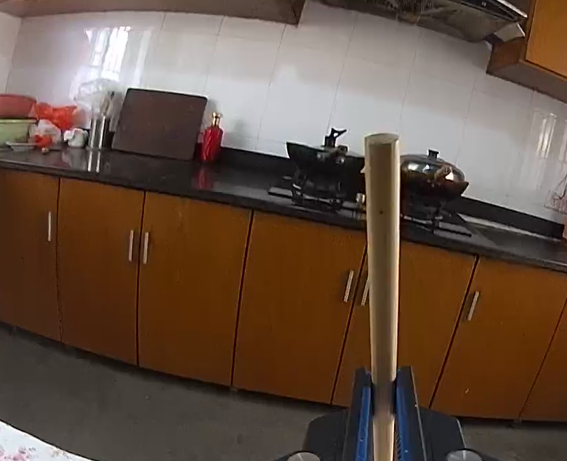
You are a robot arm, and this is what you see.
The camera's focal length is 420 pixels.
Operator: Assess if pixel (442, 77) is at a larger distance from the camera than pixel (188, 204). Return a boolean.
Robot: true
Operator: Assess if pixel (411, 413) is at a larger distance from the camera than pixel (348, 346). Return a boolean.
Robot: false
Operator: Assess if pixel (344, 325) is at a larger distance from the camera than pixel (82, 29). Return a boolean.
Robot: false
